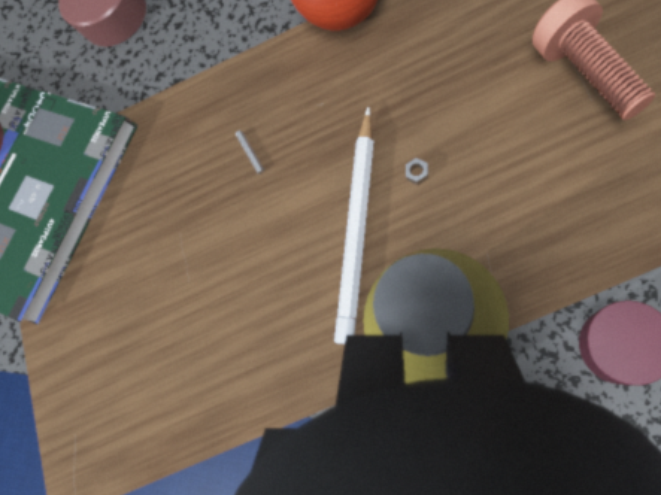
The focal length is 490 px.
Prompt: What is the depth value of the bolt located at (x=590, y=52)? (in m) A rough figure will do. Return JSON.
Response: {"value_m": 0.25}

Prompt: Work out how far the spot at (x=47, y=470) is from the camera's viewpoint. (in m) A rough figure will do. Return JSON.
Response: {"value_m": 0.31}

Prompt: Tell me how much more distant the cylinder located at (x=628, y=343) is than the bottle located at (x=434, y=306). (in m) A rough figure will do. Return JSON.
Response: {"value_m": 0.07}

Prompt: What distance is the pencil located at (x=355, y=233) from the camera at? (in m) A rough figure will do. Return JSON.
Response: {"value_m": 0.28}

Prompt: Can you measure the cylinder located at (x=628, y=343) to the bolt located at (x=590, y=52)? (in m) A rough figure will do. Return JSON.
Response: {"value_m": 0.16}

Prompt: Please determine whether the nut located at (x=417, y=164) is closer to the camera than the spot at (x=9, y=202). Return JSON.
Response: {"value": true}

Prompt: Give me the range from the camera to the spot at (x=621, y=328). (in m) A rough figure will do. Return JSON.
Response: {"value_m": 0.22}

